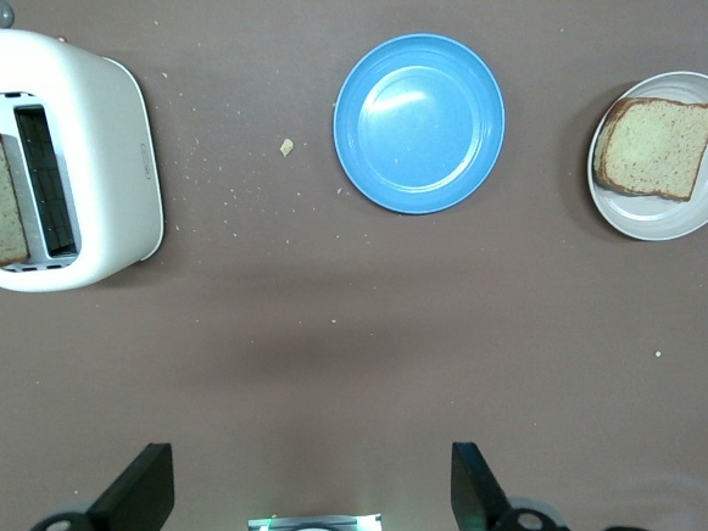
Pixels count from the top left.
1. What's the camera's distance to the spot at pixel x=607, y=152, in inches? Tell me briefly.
22.0 in from the camera.
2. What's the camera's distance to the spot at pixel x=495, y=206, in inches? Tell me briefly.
23.6 in from the camera.
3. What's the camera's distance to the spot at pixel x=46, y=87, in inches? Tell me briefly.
15.1 in from the camera.
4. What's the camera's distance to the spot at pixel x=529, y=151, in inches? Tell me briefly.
23.1 in from the camera.
